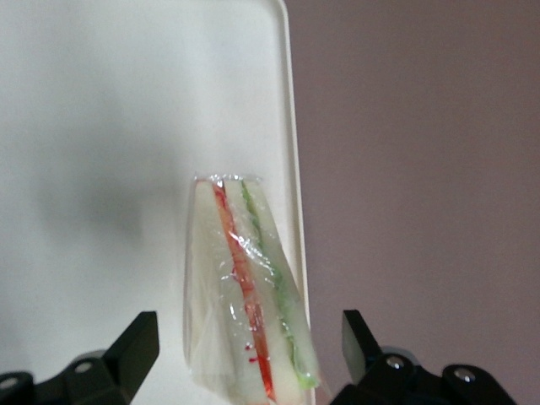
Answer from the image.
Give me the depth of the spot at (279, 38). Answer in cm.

Depth: 24.8 cm.

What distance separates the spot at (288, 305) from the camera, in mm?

Close to 203 mm.

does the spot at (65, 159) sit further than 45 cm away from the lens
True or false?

False.

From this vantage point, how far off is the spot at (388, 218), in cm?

27.3 cm, roughly.

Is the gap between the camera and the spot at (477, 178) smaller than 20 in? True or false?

True.

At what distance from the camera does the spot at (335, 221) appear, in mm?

It's 263 mm away.

